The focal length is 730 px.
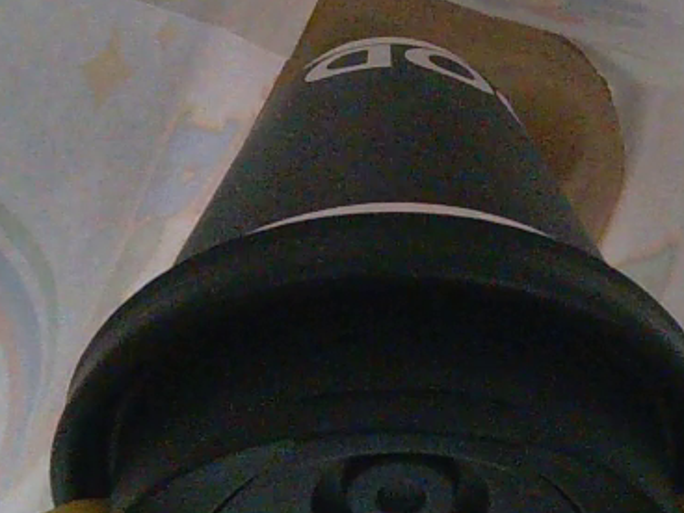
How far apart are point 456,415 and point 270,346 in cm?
2.3

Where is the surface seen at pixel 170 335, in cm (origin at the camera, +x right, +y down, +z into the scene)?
(-2.0, 0.9, 8.6)

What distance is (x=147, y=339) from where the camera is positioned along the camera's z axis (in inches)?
3.38

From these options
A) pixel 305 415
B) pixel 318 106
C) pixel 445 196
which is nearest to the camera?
pixel 305 415

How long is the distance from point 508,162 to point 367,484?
0.06 meters

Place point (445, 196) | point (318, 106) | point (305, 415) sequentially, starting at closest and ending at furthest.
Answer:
1. point (305, 415)
2. point (445, 196)
3. point (318, 106)

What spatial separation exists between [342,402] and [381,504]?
0.052ft

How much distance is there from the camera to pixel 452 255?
0.08 m

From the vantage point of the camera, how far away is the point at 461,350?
0.257ft

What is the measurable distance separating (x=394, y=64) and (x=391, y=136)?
1.66 inches

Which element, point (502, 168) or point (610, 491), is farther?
point (502, 168)

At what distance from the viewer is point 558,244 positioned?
0.275 ft

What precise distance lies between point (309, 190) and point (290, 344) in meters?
0.03

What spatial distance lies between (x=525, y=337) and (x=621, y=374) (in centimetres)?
1.4

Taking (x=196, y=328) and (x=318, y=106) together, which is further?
(x=318, y=106)

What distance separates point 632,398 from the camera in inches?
3.29

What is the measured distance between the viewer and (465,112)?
13.1 cm

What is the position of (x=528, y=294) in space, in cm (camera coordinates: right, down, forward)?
(2.0, 0.4, 7.8)

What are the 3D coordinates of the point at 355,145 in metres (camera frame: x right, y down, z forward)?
(0.002, -0.017, 0.113)

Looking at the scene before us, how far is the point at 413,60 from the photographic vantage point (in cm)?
15.6

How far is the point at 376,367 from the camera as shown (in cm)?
7.7

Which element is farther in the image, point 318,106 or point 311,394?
point 318,106

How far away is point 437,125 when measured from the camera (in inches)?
4.79
